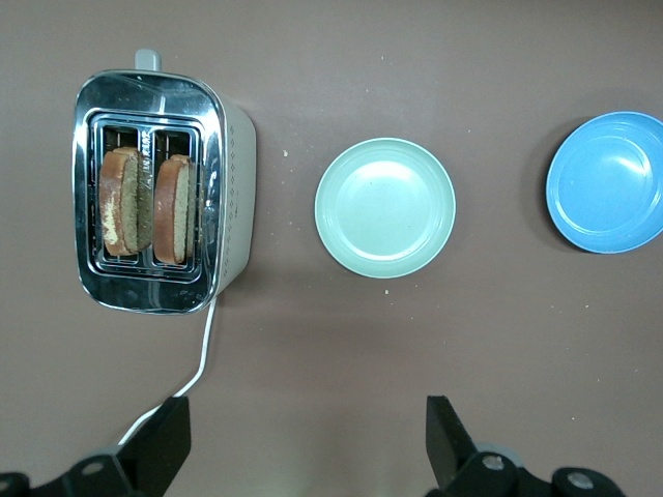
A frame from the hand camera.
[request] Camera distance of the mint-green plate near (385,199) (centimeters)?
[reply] about 57.9 centimeters
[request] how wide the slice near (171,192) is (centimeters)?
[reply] about 3.2 centimeters
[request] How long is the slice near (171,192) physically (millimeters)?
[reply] about 104 millimeters
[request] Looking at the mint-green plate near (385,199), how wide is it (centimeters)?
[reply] about 19.8 centimeters
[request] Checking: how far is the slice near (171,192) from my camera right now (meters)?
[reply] about 0.369 meters
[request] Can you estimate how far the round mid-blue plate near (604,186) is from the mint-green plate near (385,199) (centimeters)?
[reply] about 31.6 centimeters
